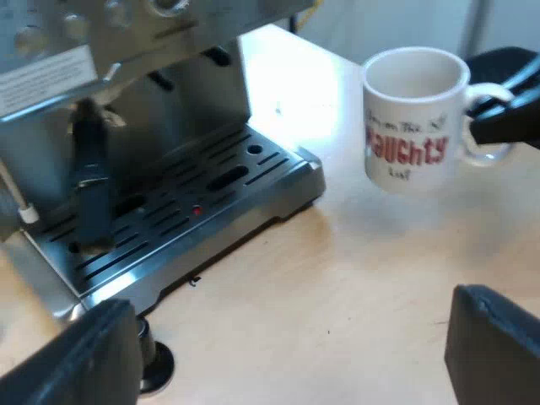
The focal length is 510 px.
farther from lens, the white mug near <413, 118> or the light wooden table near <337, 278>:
The light wooden table
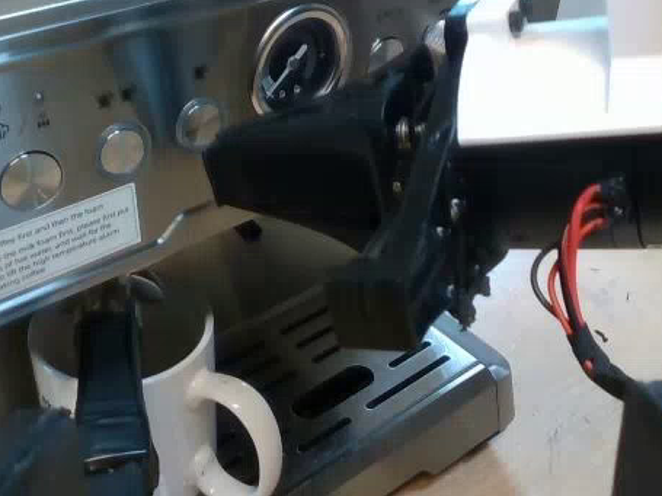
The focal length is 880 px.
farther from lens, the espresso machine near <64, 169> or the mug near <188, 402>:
The mug
